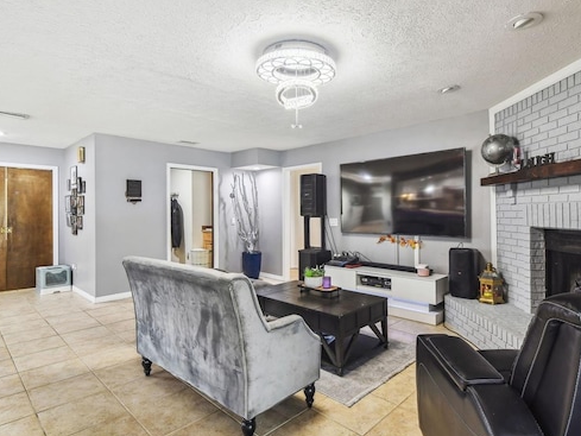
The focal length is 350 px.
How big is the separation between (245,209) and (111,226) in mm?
2265

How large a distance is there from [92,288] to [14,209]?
2121 millimetres

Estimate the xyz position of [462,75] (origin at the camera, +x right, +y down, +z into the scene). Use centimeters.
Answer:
(138, -114, 268)

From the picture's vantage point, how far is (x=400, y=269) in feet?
14.3

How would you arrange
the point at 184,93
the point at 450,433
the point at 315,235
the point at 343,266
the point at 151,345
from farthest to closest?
the point at 315,235 > the point at 343,266 > the point at 184,93 > the point at 151,345 > the point at 450,433

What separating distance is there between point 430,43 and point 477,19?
33 cm

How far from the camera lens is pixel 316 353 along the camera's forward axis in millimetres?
2207

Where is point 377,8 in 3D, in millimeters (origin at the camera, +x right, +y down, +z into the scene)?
(467, -1118, 1815)

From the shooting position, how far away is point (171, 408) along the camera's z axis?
7.64 ft

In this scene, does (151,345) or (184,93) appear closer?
(151,345)

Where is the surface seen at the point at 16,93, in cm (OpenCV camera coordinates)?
(-242, -111, 326)

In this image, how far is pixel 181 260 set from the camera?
735 centimetres

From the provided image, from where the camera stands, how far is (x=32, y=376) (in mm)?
2860

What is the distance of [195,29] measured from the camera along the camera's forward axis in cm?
206

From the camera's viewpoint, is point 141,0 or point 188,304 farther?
point 188,304

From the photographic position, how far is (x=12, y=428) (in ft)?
7.18

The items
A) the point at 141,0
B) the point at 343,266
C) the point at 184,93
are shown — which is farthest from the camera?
the point at 343,266

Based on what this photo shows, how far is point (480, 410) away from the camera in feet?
3.86

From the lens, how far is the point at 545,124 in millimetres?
2754

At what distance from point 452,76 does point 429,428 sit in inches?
97.6

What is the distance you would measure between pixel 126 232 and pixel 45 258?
2018mm

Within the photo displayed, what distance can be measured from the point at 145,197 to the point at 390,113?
12.2ft

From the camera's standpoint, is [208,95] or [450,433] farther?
[208,95]
